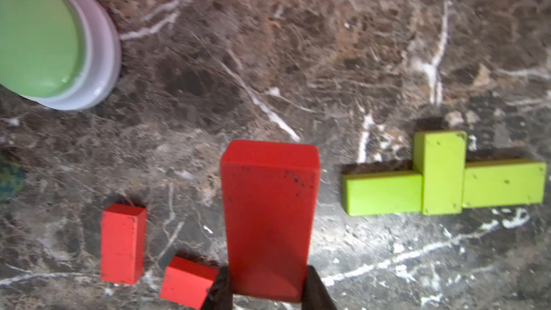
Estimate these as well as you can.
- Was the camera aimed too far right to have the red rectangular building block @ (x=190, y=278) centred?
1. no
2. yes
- 2
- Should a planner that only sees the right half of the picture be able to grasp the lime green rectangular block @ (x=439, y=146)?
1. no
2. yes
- 2
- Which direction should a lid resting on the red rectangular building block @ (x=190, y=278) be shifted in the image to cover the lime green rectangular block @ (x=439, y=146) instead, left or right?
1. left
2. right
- 2
